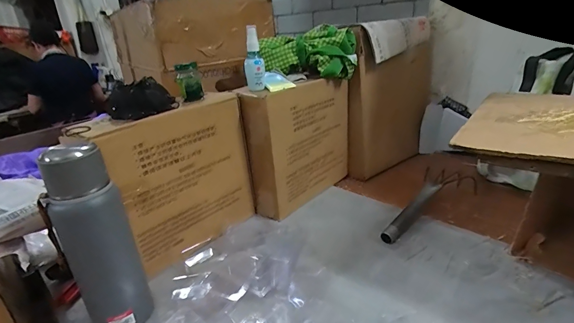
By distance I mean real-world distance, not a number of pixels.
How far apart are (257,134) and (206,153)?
0.373 feet

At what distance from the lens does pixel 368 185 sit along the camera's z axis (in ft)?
2.904

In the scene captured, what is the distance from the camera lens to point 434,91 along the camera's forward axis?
1032mm

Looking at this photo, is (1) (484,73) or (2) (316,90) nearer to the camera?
(2) (316,90)

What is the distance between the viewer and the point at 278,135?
26.29 inches

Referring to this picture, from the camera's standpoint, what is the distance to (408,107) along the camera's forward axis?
2.996ft

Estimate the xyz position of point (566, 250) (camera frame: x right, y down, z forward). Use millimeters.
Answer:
(461, 147, 554)

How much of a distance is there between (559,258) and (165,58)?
0.855 m

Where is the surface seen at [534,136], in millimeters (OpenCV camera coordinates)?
(316, -31, 429)

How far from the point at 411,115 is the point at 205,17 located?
0.598m

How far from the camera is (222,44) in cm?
83.2

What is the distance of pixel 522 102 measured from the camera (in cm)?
60.0

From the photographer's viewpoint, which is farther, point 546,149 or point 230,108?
point 230,108

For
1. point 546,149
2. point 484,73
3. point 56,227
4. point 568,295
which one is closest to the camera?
point 546,149

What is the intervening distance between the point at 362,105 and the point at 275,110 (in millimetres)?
269

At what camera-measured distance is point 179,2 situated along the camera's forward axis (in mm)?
736

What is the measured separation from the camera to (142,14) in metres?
0.793

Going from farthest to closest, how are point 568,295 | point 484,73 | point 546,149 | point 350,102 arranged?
point 484,73 → point 350,102 → point 568,295 → point 546,149

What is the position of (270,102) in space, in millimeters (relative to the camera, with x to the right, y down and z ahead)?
(-31, -110, 626)

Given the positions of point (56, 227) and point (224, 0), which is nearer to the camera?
point (56, 227)

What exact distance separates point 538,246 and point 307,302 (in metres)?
0.406

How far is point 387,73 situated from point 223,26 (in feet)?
1.385

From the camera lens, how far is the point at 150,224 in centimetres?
56.8
